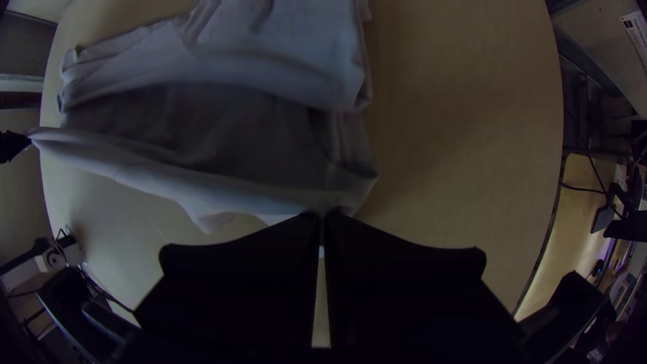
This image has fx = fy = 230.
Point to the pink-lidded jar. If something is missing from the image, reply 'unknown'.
unknown
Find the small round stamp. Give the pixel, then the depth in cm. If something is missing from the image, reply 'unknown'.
unknown
